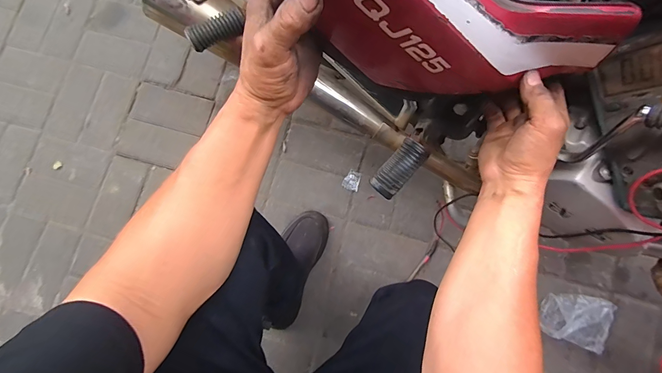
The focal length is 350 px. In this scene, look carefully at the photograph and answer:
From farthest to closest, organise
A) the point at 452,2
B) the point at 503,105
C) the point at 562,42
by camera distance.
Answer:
the point at 503,105
the point at 562,42
the point at 452,2

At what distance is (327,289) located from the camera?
79.8 cm

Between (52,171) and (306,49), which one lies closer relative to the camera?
(306,49)

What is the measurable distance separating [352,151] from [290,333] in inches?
17.23

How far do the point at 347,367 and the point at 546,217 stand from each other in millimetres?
349

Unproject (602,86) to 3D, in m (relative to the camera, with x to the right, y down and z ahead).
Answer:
(0.270, -0.100, 0.333)

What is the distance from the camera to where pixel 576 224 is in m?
0.42

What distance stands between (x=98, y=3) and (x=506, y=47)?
1.09 meters

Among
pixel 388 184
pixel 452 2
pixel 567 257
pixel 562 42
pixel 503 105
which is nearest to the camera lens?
pixel 452 2

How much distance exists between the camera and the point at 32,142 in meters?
0.90

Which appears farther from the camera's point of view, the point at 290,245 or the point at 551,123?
the point at 290,245

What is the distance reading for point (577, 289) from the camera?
736 millimetres

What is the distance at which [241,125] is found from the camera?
308 millimetres

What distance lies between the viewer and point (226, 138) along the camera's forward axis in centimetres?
30.8

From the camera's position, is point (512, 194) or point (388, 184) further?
point (388, 184)

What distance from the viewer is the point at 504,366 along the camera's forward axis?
280 mm

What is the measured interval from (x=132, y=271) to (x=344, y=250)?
0.55 metres

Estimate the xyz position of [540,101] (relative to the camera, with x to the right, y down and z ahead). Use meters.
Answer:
(0.190, -0.077, 0.306)

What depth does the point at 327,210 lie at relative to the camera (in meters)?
0.83

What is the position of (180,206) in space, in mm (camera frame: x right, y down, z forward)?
(-126, 16, 305)

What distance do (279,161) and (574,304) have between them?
72.6 cm

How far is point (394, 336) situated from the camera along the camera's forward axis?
0.55m

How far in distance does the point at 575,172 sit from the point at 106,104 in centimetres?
101.0
